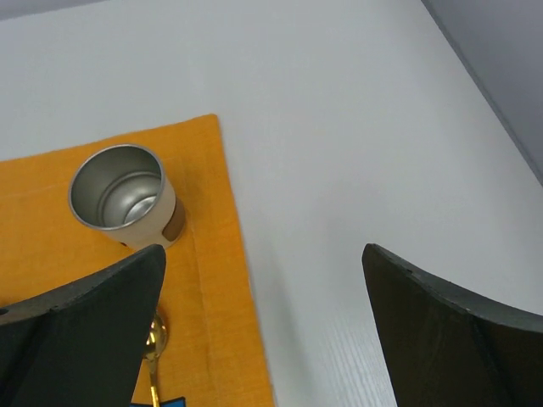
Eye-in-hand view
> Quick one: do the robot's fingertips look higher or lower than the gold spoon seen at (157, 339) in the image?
higher
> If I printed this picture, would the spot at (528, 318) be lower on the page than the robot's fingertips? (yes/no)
yes
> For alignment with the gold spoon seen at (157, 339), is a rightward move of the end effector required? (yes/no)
no
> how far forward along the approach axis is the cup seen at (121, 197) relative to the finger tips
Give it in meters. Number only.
0.126
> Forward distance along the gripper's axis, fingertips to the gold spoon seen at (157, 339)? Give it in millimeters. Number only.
16
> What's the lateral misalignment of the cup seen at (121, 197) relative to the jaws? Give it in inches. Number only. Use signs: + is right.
-5.4
